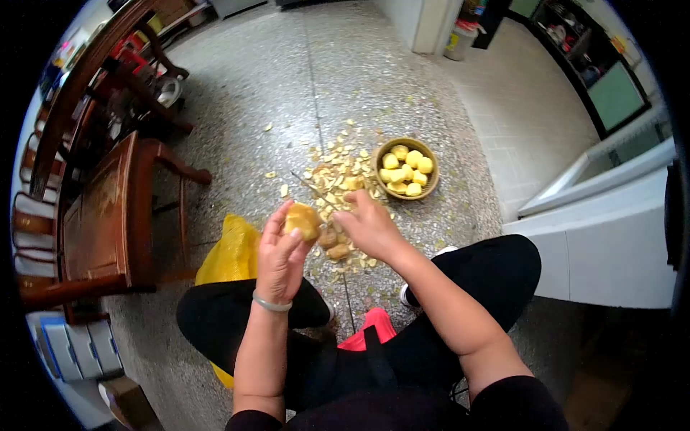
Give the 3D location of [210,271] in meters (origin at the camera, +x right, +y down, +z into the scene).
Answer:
(-0.428, 0.172, 0.578)

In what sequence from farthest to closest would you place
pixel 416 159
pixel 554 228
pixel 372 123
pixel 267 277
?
pixel 372 123
pixel 416 159
pixel 554 228
pixel 267 277

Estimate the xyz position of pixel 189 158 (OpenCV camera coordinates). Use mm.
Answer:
(-721, -262, 793)

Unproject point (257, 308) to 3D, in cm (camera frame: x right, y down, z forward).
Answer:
(-12.7, 13.1, 27.4)

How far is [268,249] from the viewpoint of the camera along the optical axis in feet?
0.946

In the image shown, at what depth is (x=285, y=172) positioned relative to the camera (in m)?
0.753

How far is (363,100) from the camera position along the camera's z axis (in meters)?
0.791

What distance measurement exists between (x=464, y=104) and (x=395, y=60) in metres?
0.381

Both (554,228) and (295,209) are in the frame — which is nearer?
(295,209)

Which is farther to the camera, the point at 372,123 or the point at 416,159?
the point at 372,123

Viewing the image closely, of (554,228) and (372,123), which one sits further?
(372,123)

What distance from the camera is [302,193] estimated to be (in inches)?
28.89

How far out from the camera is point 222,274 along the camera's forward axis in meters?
0.564

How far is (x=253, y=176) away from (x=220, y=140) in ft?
0.891

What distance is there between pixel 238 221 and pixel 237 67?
0.849 meters

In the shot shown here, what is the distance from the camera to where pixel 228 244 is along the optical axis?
0.602 metres

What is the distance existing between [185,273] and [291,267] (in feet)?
1.742

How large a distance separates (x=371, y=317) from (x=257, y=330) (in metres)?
0.431

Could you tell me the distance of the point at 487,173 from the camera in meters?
0.732

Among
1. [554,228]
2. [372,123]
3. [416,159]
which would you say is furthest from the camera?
[372,123]

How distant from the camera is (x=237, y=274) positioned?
1.830 feet

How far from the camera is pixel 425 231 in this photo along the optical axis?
2.281ft

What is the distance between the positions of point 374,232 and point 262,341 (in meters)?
0.225
